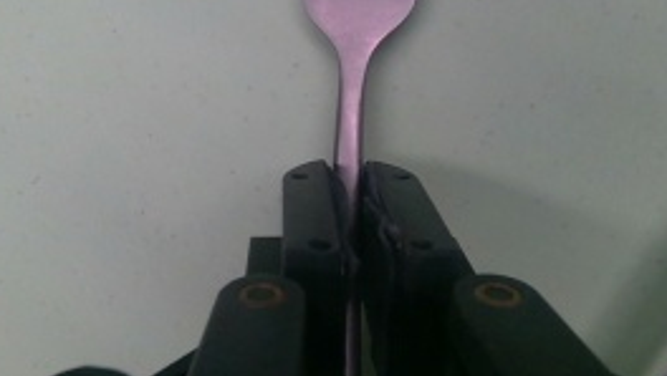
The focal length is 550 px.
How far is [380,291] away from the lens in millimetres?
79

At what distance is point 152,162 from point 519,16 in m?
0.084

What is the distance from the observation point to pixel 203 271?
0.400 feet

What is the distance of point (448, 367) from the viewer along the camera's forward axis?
7.1cm

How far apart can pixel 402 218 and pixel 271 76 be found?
0.172 ft

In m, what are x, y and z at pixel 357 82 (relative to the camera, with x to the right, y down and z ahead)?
(0.005, -0.022, 0.112)

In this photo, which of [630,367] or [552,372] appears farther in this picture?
[630,367]

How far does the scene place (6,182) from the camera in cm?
12.7

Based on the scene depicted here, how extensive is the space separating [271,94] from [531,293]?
7.0 cm

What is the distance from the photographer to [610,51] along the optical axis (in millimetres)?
108

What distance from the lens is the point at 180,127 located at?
0.121 meters

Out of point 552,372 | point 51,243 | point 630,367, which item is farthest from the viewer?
point 51,243

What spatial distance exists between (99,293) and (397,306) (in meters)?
0.082

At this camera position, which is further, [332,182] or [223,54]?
[223,54]

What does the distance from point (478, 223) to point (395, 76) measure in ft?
0.113

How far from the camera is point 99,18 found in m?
0.122

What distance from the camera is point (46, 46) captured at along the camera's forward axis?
124 mm

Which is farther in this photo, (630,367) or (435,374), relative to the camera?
(630,367)

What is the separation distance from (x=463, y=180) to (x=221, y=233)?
0.053 metres

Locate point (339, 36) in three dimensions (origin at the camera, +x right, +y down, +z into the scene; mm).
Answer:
(1, -28, 103)

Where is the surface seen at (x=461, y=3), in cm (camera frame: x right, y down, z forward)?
(2.6, -3.7, 11.2)

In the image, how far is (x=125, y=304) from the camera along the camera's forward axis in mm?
125

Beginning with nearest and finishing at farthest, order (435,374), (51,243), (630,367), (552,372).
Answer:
1. (552,372)
2. (435,374)
3. (630,367)
4. (51,243)
